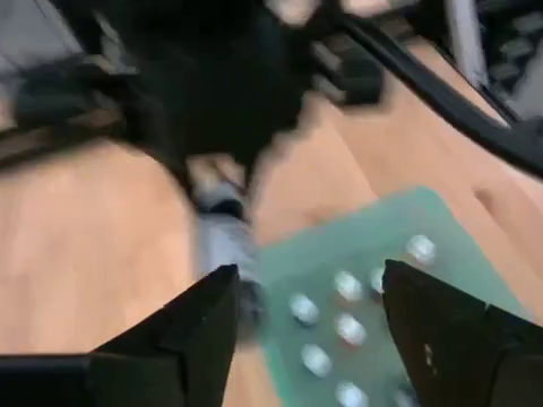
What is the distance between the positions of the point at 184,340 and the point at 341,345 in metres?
0.290

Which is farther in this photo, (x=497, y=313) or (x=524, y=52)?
(x=524, y=52)

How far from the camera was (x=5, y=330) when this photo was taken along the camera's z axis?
36.6 centimetres

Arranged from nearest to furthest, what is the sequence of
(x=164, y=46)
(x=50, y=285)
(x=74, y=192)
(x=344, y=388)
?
1. (x=164, y=46)
2. (x=344, y=388)
3. (x=50, y=285)
4. (x=74, y=192)

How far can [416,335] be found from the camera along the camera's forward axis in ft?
0.276

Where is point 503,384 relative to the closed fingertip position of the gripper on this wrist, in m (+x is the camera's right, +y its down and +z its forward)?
(0.026, 0.009, -0.052)

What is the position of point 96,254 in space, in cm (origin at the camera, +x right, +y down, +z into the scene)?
(-19.1, 5.6, 40.0)

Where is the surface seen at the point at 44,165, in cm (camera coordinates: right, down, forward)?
(-29.8, -5.0, 48.0)

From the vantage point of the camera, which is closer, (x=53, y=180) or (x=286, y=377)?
(x=286, y=377)

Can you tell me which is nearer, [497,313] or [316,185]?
[497,313]

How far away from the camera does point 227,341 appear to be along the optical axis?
89 millimetres

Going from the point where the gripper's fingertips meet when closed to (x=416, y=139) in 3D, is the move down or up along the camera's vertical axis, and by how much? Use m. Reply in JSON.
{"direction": "up", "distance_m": 0.096}

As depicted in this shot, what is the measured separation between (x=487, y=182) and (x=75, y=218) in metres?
0.466

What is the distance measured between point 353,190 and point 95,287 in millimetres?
293

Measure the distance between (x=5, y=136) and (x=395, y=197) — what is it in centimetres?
51.2

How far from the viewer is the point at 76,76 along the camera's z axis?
0.630 feet

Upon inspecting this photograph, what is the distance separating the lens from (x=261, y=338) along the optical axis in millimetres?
333

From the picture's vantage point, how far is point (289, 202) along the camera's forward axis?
407 millimetres

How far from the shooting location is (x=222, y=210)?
0.741ft

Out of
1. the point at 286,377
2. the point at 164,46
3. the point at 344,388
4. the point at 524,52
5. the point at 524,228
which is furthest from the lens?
the point at 524,52

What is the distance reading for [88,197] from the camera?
0.444 metres

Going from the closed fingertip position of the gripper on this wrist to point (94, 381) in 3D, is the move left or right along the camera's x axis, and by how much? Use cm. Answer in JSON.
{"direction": "left", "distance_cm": 2.9}

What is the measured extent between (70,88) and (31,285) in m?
0.298

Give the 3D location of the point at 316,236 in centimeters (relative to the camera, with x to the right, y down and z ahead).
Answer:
(4.6, 3.4, 37.7)

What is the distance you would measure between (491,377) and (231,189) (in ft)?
0.596

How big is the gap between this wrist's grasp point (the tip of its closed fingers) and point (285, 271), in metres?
0.260

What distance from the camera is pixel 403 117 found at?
0.454 meters
